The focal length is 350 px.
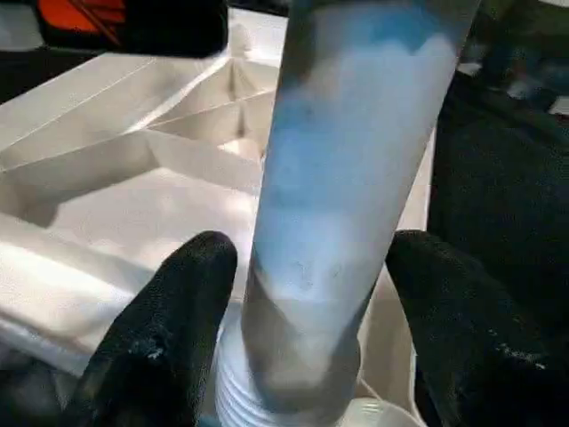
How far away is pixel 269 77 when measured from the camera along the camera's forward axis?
39.2cm

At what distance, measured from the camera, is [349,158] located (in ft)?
0.232

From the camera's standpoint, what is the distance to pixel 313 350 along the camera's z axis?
9.5cm

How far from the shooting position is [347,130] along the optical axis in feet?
0.224

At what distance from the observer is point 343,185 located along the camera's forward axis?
73 mm

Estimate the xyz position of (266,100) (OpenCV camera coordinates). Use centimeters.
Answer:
(-1.7, -11.6, 35.1)

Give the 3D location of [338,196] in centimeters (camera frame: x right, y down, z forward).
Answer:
(1.2, -0.4, 7.5)

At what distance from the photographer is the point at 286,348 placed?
0.095m

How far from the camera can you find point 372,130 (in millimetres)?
68

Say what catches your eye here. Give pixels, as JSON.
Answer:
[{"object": "leg", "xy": [236, 391]}]

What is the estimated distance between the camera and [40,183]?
0.253 meters
